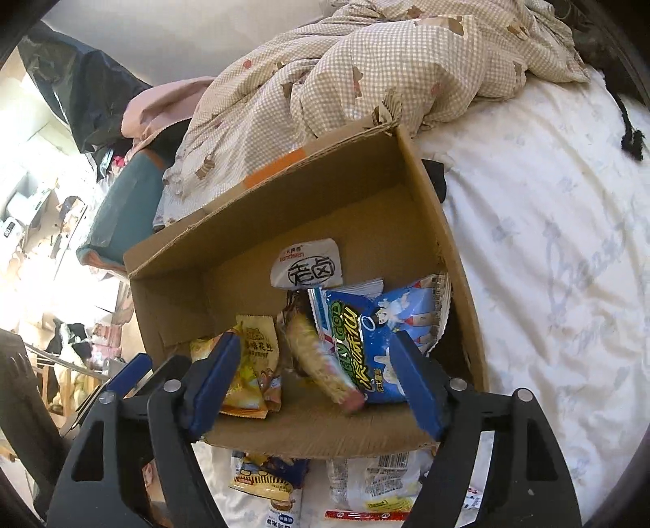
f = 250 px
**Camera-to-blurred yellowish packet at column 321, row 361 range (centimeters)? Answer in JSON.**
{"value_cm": 19.7}

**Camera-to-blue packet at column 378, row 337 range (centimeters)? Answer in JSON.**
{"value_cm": 15.6}

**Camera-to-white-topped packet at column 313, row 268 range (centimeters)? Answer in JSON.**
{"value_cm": 23.0}

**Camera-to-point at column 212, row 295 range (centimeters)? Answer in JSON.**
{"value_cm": 29.2}

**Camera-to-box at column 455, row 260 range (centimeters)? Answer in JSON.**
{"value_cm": 10.6}

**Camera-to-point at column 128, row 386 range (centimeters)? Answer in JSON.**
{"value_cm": 14.4}

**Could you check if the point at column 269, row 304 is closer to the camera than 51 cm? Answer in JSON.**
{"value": true}

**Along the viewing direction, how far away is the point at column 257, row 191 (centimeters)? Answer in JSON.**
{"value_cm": 14.6}

